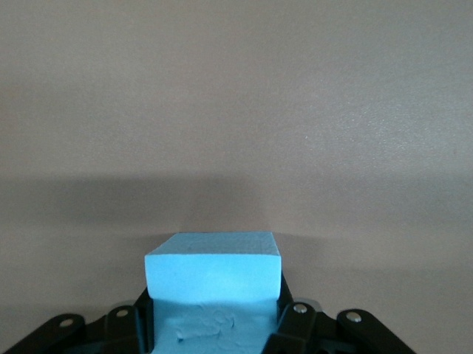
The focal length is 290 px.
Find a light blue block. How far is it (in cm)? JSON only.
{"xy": [214, 283], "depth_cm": 12.2}
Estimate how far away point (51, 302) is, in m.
0.187
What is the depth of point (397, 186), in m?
0.172
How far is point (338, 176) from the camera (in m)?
0.174
